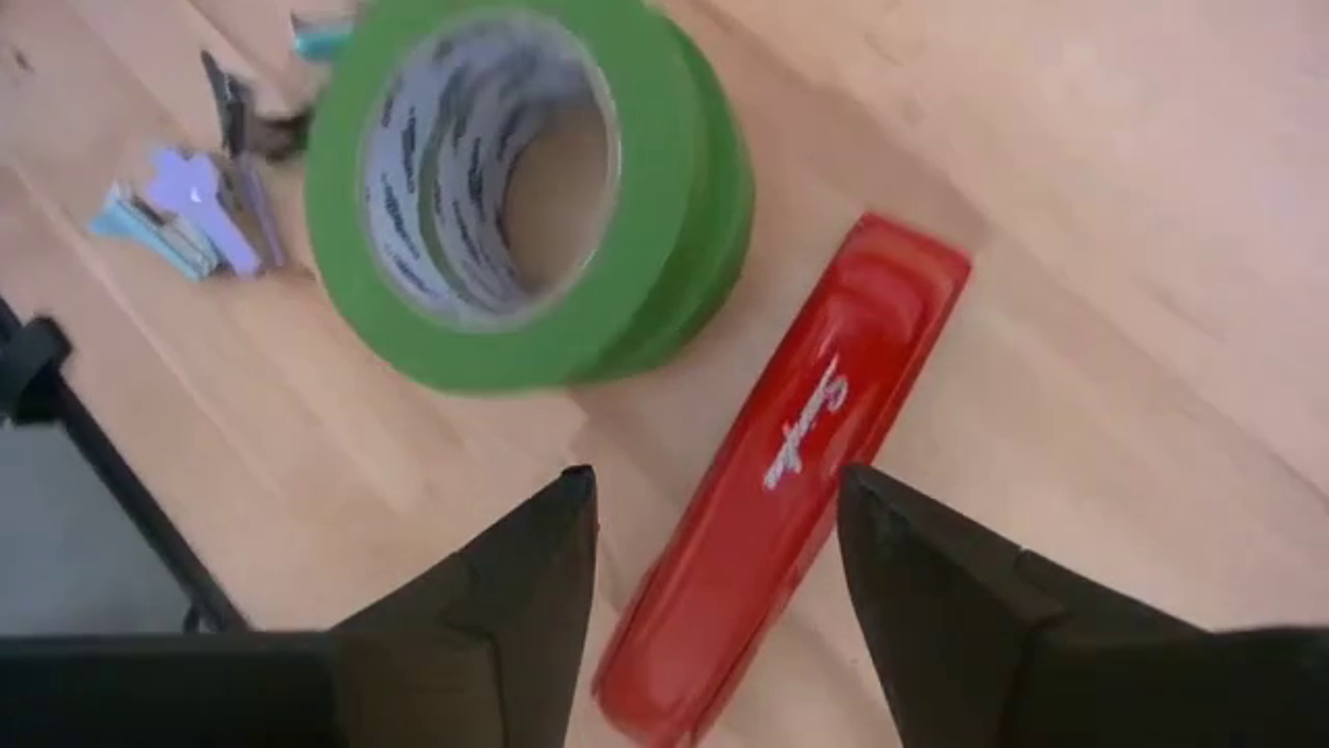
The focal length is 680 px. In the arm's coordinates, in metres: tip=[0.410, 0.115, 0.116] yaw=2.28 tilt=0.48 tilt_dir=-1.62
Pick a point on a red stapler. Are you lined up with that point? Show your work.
Red stapler: pixel (800, 449)
Going straight down, the gripper lands at: (794, 445)
Gap right in the image ~ 0.002 m
Gap up in the image ~ -0.001 m
Image right, in the arm's axes = (cos(yaw), sin(yaw)) = (cos(2.28), sin(2.28)) = (-0.651, 0.759)
Image up, in the arm's axes = (-sin(yaw), cos(yaw)) = (-0.759, -0.651)
Move = gap right * image right + gap up * image up = 0.002 * (-0.651, 0.759) + (-0.001) * (-0.759, -0.651) = (-0.001, 0.002) m
New position = tip + move = (0.410, 0.115) + (-0.001, 0.002) = (0.409, 0.117) m
Distance to move = sqrt((-0.001)**2 + 0.002**2) = 0.002 m
Lined up (within 0.02 m)? 0.002 < 0.02, so yes
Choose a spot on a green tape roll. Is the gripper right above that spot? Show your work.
Green tape roll: pixel (520, 198)
Going straight down, the gripper lands at: (794, 445)
Gap right in the image ~ -0.114 m
Gap up in the image ~ 0.082 m
Image right, in the arm's axes = (cos(yaw), sin(yaw)) = (cos(2.28), sin(2.28)) = (-0.651, 0.759)
Image up, in the arm's axes = (-sin(yaw), cos(yaw)) = (-0.759, -0.651)
Move = gap right * image right + gap up * image up = -0.114 * (-0.651, 0.759) + 0.082 * (-0.759, -0.651) = (0.012, -0.140) m
New position = tip + move = (0.410, 0.115) + (0.012, -0.140) = (0.422, -0.025) m
Distance to move = sqrt(0.012**2 + (-0.140)**2) = 0.141 m
Lined up (within 0.02 m)? 0.141 >= 0.02, so no
